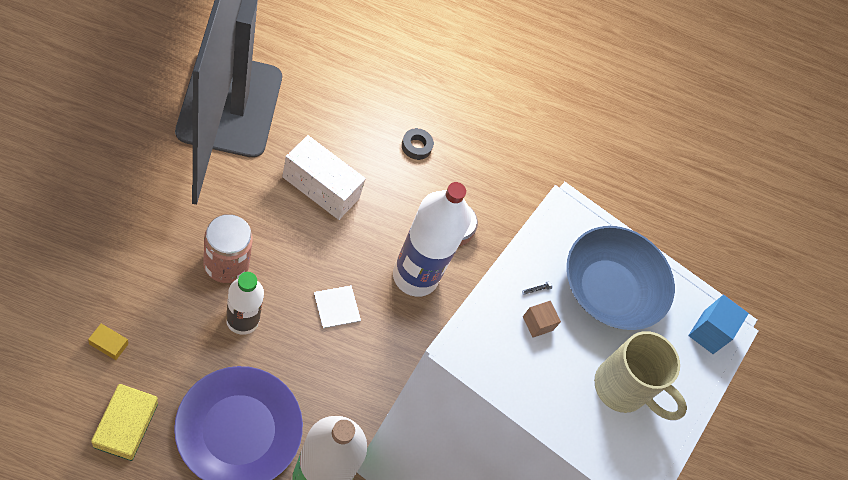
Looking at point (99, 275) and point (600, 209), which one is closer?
point (600, 209)

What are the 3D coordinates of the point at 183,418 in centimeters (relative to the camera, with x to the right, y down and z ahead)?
(-38.6, 28.7, 152.6)

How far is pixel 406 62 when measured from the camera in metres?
1.983

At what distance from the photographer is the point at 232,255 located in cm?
157.9

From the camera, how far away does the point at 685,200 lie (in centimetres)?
197.4

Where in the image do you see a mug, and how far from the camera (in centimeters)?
[648,367], 112.5 centimeters

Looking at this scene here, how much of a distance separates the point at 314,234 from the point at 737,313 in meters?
0.840

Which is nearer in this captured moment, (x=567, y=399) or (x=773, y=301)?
(x=567, y=399)

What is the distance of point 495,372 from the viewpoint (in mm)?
1106

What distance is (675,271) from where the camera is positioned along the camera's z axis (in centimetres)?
122.7

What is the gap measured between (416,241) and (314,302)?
9.23 inches

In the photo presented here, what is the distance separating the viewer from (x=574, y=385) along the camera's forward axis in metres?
1.120

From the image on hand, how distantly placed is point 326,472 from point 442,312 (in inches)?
19.24

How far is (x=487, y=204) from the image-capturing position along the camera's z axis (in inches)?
73.36

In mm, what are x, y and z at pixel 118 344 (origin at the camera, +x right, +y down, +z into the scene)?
(-500, 171, 1554)

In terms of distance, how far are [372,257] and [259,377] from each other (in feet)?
1.038

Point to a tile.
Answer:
[337, 307]

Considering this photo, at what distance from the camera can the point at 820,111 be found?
2.177 meters
